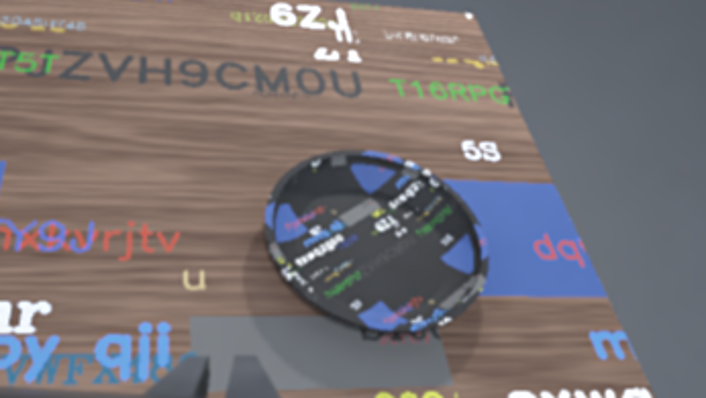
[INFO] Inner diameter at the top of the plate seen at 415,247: 5.1 inches
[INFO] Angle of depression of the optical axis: 46°
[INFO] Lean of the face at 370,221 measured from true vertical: 90°
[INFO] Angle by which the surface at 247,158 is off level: 0°
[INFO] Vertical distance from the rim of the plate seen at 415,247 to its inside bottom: 0.6 inches
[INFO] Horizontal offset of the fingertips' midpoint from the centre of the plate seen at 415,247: 9.1 inches
